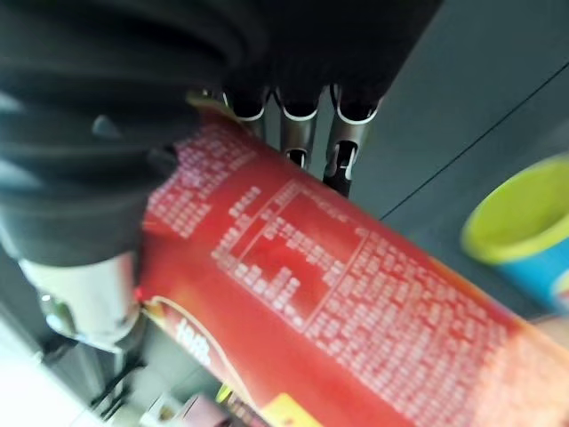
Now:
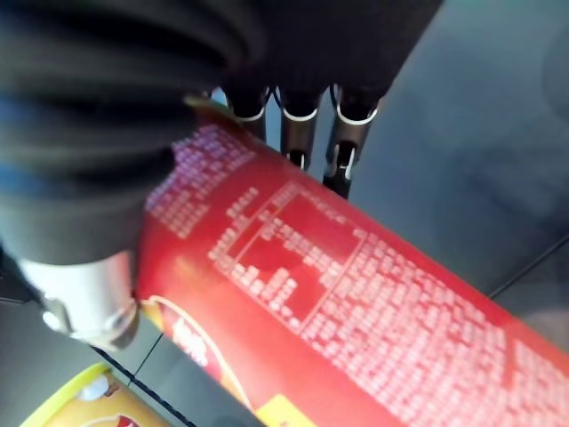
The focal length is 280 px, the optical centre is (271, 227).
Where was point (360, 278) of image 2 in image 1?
moved
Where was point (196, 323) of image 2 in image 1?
moved
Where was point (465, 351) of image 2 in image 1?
moved
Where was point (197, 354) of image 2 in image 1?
on the gripper
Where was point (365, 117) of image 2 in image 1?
on the gripper
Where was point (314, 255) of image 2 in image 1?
moved
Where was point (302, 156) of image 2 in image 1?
on the gripper
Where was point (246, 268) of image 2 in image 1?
moved
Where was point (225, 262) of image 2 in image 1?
moved
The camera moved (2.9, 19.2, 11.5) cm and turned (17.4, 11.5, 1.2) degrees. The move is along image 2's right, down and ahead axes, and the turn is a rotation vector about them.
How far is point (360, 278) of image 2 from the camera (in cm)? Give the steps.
In image 1: it moved, so can't triangulate
Depth by eye ≈ 7.7 cm
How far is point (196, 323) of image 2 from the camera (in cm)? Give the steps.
In image 1: it moved, so can't triangulate
Depth by eye ≈ 7.7 cm
